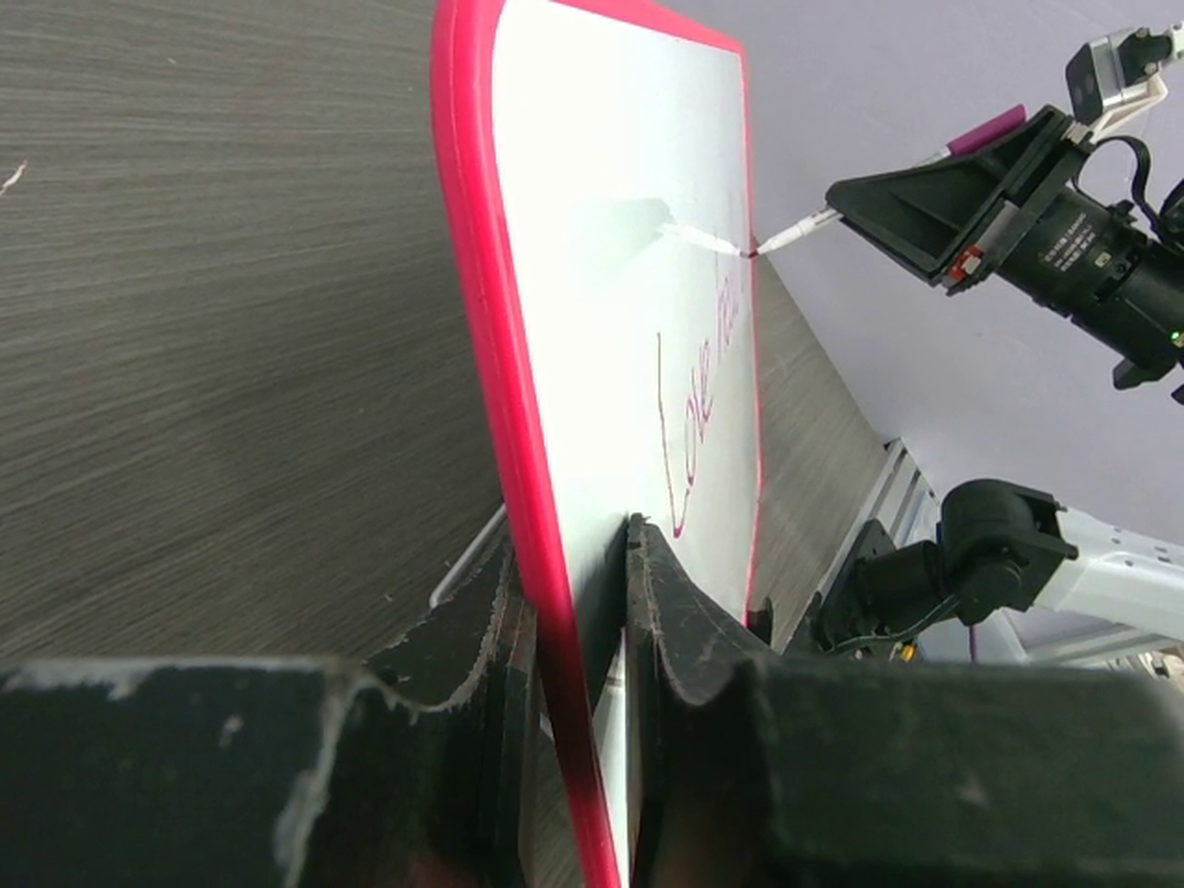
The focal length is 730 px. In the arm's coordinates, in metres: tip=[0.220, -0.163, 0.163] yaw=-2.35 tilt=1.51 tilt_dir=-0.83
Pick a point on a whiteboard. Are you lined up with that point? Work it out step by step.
Whiteboard: pixel (615, 343)
Spot straight below the gripper: (577, 537)
Offset right in the picture ≈ -0.016 m, after correcting for the viewing angle (in raw pixels, the point is right of the landing spot)
Offset up in the picture ≈ 0.023 m
Picture right, in the arm's axes = (cos(yaw), sin(yaw)) = (cos(-2.35), sin(-2.35)) = (-0.703, -0.711)
Picture up, in the arm's axes = (-sin(yaw), cos(yaw)) = (0.711, -0.703)
Move = offset right × picture right + offset up × picture up = -0.016 × (-0.703, -0.711) + 0.023 × (0.711, -0.703) = (0.028, -0.005) m
Goal = tip + move = (0.220, -0.163) + (0.028, -0.005) = (0.248, -0.168) m
Length of the move = √(0.028² + (-0.005)²) = 0.028 m
Lined up (within 0.02 m)? 0.028 ≥ 0.02, so no
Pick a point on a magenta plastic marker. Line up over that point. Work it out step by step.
Magenta plastic marker: pixel (1012, 119)
Spot straight below the gripper: (577, 537)
Offset right in the picture ≈ 0.235 m
Offset up in the picture ≈ 0.305 m
Picture right, in the arm's axes = (cos(yaw), sin(yaw)) = (cos(-2.35), sin(-2.35)) = (-0.703, -0.711)
Picture up, in the arm's axes = (-sin(yaw), cos(yaw)) = (0.711, -0.703)
Move = offset right × picture right + offset up × picture up = 0.235 × (-0.703, -0.711) + 0.305 × (0.711, -0.703) = (0.052, -0.381) m
Goal = tip + move = (0.220, -0.163) + (0.052, -0.381) = (0.272, -0.544) m
Length of the move = √(0.052² + (-0.381)²) = 0.385 m
Lined up to begin with (within 0.02 m)? 0.385 ≥ 0.02, so no
